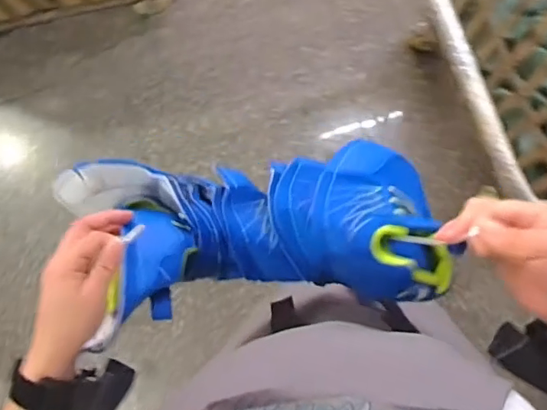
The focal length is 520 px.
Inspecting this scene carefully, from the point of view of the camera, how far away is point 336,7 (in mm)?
1505

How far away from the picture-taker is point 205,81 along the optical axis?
1.475m

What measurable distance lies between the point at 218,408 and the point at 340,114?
4.275 ft

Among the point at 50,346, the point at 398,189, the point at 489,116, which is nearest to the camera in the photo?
the point at 50,346

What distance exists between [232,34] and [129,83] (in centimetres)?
34.2

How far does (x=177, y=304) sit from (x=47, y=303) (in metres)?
0.992

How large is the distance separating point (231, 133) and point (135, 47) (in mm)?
389

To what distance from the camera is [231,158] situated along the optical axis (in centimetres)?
147.7

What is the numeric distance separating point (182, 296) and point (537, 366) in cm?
112.8

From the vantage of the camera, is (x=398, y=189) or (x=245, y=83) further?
(x=245, y=83)

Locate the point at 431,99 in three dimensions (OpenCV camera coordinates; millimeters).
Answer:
(442, -295, 1459)

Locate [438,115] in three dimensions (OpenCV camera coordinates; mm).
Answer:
(457, -248, 1437)

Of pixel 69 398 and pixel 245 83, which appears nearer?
pixel 69 398

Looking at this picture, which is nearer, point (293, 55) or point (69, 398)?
point (69, 398)

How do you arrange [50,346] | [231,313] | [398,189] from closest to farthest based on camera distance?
[50,346] < [398,189] < [231,313]

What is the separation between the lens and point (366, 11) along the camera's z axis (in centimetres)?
157.0

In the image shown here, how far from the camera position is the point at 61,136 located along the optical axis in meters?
1.554

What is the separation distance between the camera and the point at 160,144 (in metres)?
1.487

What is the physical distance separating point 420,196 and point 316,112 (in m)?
0.981

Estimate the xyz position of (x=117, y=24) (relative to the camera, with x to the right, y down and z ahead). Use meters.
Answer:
(-0.459, -0.531, 1.537)

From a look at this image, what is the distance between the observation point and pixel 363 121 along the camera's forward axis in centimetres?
151.0

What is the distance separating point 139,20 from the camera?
58.74 inches

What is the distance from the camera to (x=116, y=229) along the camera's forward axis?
49.8cm
